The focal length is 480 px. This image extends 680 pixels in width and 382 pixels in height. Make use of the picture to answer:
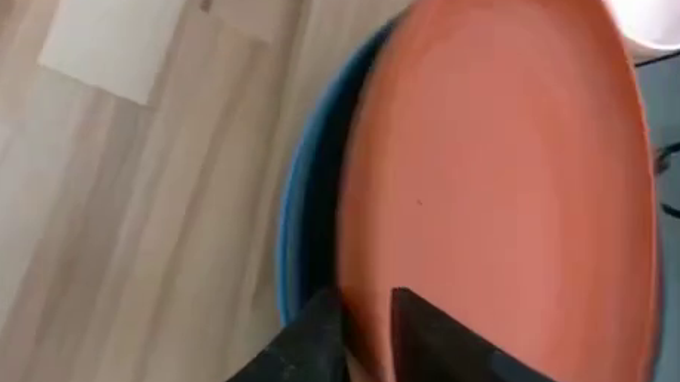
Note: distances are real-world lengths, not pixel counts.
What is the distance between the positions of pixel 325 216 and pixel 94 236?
0.329 feet

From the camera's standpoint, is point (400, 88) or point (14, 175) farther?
point (14, 175)

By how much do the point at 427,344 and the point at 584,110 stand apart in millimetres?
160

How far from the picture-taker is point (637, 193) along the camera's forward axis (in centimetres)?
20.5

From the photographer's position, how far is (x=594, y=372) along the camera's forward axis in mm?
187

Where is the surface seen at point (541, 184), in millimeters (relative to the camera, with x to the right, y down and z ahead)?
(79, -2, 190)

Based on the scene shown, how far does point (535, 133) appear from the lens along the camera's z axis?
0.19 m

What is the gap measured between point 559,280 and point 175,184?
0.16m

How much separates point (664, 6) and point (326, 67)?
0.582ft

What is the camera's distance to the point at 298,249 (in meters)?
0.12

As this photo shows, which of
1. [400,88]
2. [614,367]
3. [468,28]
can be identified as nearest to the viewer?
[400,88]

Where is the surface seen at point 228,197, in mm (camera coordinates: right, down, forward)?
(-47, 3, 200)

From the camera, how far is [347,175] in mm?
118

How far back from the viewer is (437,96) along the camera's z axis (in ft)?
0.50

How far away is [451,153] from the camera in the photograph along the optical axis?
0.16 meters

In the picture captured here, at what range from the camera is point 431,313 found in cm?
8.9

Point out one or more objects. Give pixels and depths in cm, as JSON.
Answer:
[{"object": "blue plate", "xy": [305, 236], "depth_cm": 12.3}]

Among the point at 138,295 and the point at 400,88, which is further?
the point at 138,295
